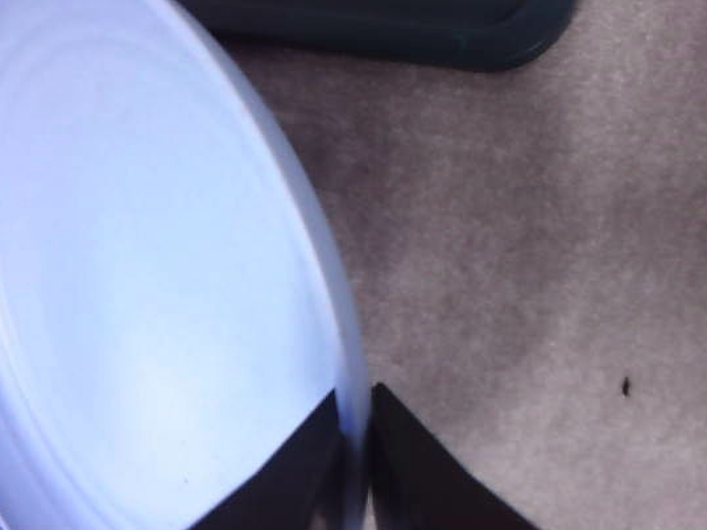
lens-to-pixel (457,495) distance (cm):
8.0
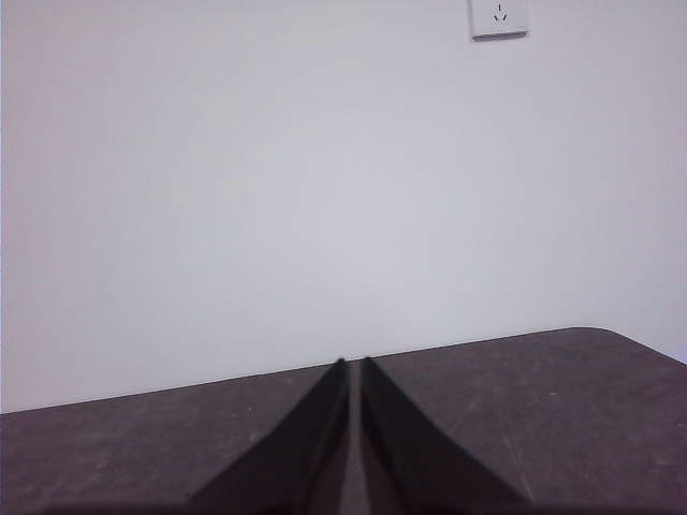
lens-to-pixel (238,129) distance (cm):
70.1
